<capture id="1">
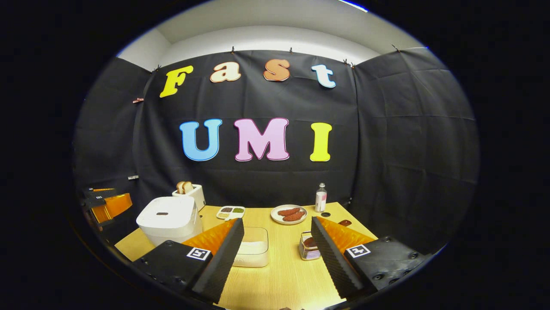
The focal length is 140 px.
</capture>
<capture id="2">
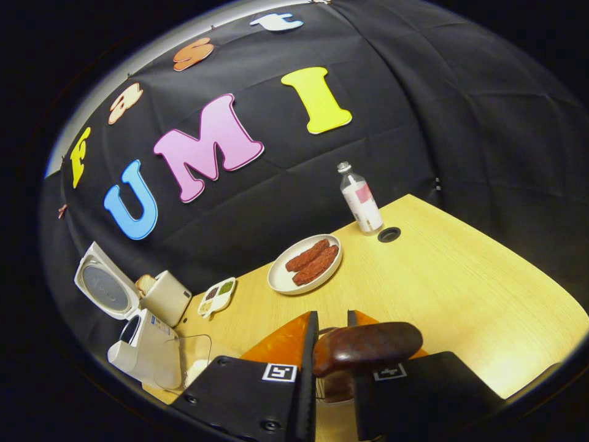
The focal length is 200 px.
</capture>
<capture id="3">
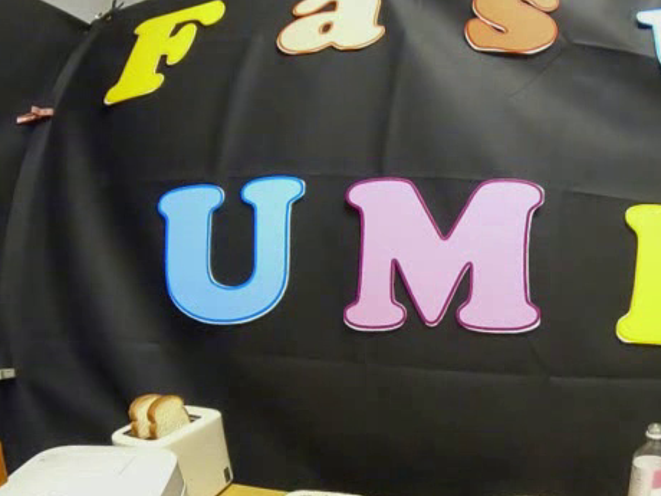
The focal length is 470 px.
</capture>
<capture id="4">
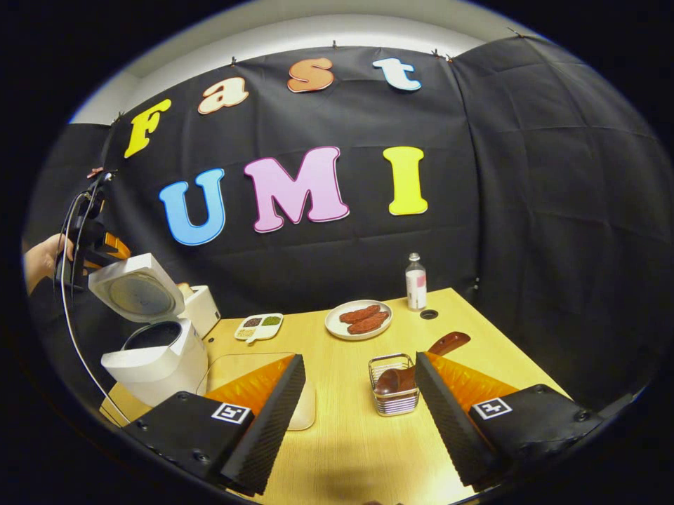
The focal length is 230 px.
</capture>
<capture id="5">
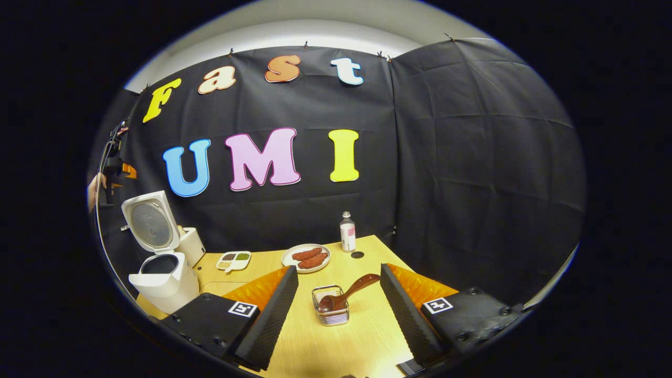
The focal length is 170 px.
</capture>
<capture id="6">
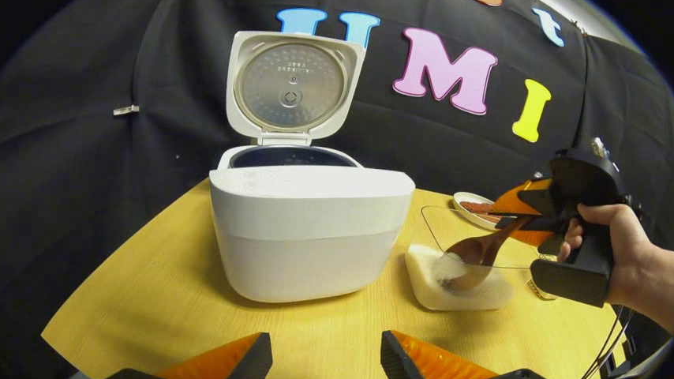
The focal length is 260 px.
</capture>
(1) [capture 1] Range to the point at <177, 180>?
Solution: 77.9 cm
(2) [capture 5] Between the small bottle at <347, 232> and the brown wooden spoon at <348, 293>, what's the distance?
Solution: 37.0 cm
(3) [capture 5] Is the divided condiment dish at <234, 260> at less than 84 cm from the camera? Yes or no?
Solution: Yes
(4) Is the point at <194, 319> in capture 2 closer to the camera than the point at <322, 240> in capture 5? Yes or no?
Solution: Yes
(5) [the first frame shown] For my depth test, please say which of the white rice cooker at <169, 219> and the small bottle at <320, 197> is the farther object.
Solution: The small bottle
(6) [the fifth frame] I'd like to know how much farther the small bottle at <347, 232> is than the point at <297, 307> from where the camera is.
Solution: 29.4 cm
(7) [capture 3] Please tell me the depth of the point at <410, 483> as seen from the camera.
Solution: 77.3 cm
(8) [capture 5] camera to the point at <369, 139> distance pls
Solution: 91.9 cm
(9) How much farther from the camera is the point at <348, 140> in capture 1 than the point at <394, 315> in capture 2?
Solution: 76.5 cm
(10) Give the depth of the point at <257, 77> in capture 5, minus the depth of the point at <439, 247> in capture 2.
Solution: 35.7 cm
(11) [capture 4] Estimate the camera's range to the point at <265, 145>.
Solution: 73.5 cm
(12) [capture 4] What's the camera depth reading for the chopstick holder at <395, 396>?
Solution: 26.6 cm
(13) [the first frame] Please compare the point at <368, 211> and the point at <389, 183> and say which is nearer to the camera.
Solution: The point at <389, 183>
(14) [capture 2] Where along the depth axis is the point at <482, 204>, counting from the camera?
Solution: 48.1 cm
